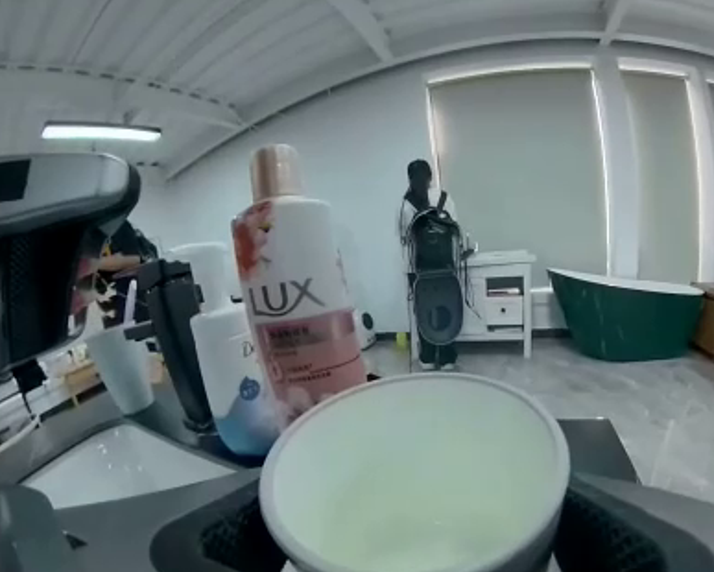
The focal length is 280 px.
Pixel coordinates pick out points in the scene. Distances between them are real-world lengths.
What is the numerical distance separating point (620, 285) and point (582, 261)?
662 mm

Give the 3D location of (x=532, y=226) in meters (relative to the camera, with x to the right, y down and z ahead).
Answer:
(1.715, -0.664, 2.465)

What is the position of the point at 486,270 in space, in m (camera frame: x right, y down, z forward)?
(1.032, -0.151, 2.114)

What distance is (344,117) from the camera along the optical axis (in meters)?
3.042

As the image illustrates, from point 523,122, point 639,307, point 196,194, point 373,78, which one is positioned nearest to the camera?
point 639,307

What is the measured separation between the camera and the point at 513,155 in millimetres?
2435

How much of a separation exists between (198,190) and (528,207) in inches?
180.05

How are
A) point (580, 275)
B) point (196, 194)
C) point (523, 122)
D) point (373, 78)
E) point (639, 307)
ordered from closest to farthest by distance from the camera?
point (639, 307)
point (580, 275)
point (523, 122)
point (373, 78)
point (196, 194)

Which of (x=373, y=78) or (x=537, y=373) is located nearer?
(x=537, y=373)

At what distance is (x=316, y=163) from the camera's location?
3284 mm

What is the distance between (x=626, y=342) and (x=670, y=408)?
0.753m

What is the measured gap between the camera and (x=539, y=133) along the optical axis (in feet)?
7.469

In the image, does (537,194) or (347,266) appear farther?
(347,266)

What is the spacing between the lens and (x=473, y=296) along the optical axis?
2201mm

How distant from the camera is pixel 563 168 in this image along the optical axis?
2.230m

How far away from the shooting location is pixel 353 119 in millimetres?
3000

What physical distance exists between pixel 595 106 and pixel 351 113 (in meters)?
2.526

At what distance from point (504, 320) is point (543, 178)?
59.95 inches

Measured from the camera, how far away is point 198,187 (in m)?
4.250

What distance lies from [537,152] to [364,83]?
197.2 centimetres

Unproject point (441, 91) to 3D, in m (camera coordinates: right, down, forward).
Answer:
(0.788, -2.086, 2.638)

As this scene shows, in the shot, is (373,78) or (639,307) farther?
(373,78)

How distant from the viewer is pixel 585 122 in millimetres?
2040
